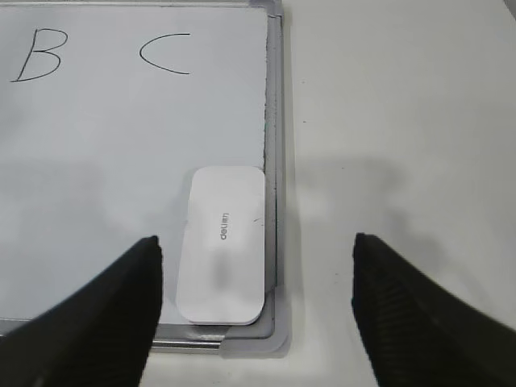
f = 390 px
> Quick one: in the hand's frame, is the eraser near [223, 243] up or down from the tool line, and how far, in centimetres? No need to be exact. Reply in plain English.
The TCP, moving up or down in gripper coordinates to center on the eraser near [223, 243], needs to go 9 cm down.
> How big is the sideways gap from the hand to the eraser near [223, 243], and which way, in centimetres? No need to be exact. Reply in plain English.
The horizontal offset in the image from the tool tip to the eraser near [223, 243] is 2 cm left.
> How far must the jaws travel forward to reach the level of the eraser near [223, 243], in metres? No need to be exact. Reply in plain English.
To be level with the eraser near [223, 243], the gripper must still advance 0.15 m.
